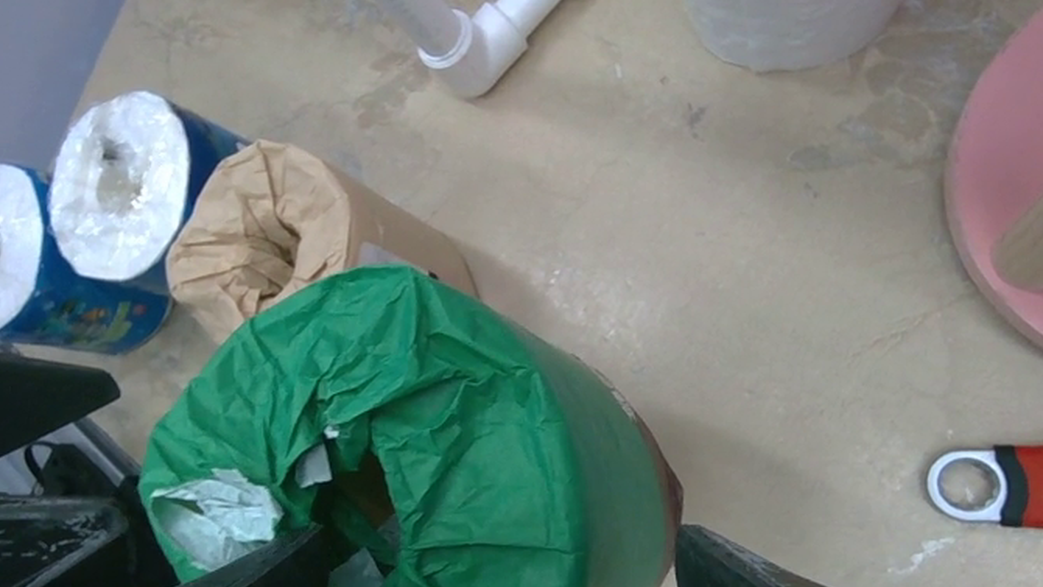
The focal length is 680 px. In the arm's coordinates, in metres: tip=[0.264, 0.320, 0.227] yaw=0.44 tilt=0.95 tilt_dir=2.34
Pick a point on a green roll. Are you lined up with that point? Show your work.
Green roll: at (464, 421)
Spot straight below the gripper: (496, 530)
Error right in the image ~ -0.004 m
Error up in the image ~ 0.023 m
Image right, in the arm's axes = (cos(yaw), sin(yaw)) = (cos(0.44), sin(0.44)) = (0.905, 0.426)
Image up, in the arm's axes = (-sin(yaw), cos(yaw)) = (-0.426, 0.905)
Move = error right * image right + error up * image up = -0.004 * (0.905, 0.426) + 0.023 * (-0.426, 0.905) = (-0.013, 0.019) m
Target = tip + move = (0.264, 0.320) + (-0.013, 0.019) = (0.251, 0.339) m
Length of the move = sqrt((-0.013)**2 + 0.019**2) = 0.023 m
Lined up (within 0.02 m)? 0.023 >= 0.02, so no
